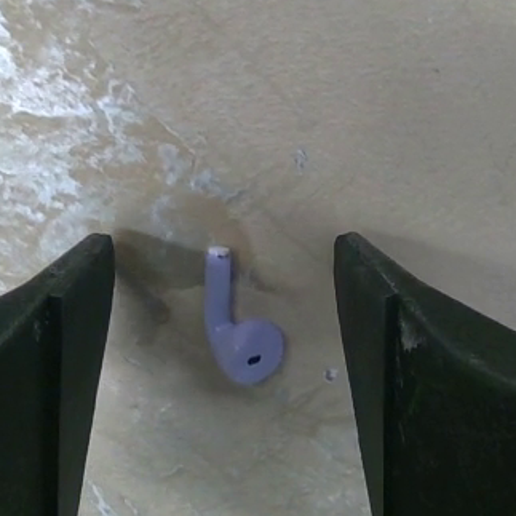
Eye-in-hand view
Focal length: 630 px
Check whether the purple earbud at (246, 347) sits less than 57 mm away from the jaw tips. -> yes
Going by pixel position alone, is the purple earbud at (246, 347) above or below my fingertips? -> below
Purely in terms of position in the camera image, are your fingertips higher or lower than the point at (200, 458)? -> higher
